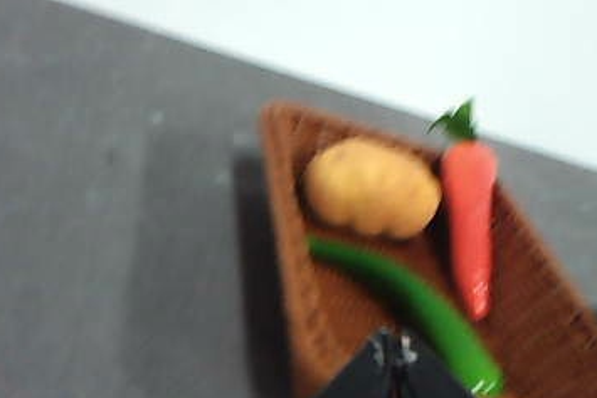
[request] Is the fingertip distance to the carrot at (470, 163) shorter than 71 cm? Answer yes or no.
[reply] Yes
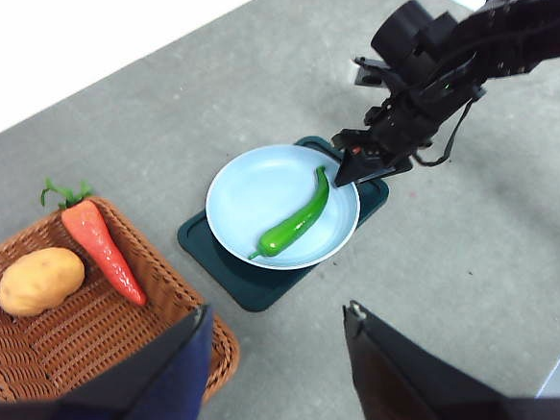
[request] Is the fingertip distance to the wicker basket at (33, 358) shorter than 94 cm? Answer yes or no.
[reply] Yes
